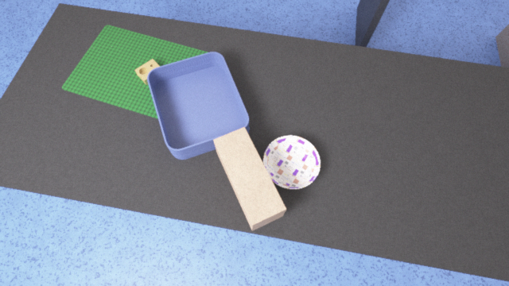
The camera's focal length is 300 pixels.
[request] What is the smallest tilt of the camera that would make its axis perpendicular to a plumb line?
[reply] 66 deg
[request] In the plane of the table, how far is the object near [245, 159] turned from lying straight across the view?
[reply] 65 deg
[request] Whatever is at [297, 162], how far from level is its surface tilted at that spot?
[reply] 0 deg
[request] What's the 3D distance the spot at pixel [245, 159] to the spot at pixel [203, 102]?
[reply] 0.286 m
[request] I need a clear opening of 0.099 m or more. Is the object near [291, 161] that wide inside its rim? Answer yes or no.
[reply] yes
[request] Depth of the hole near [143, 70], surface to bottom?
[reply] 0.016 m
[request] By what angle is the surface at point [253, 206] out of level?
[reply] 0 deg
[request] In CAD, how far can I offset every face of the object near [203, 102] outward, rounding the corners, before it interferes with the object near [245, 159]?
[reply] 0.008 m
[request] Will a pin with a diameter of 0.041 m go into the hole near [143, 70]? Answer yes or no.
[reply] no
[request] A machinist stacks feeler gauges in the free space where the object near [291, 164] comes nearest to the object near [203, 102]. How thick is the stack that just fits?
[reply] 0.080 m
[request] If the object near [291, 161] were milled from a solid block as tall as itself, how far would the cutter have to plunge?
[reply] 0.038 m
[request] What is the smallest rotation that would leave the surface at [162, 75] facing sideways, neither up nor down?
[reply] 0 deg
